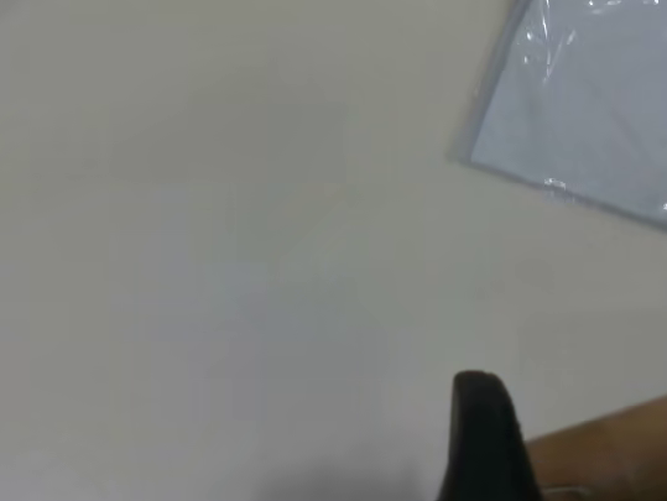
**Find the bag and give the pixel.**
<642, 94>

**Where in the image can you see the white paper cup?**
I can't answer that: there isn't a white paper cup in the photo.

